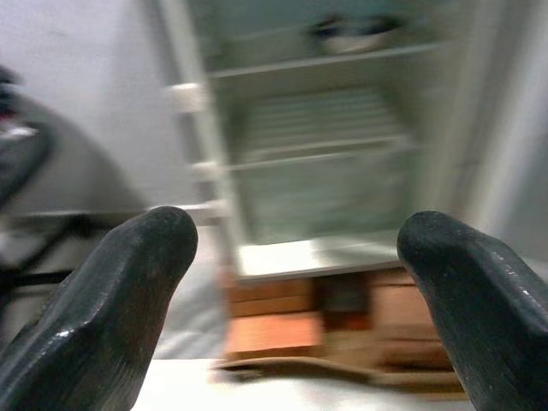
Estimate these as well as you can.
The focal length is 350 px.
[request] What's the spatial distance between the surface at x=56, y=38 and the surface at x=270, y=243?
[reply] 79.5 cm.
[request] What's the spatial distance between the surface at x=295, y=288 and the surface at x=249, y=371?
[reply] 23.3 cm.
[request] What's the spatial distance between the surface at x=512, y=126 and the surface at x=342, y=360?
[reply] 63.9 cm.
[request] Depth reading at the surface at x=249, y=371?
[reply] 86.1 cm.
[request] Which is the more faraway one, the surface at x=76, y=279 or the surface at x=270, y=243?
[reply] The surface at x=270, y=243.
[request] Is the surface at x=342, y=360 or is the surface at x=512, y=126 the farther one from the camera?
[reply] The surface at x=342, y=360.
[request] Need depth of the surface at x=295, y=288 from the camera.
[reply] 88.3 cm.
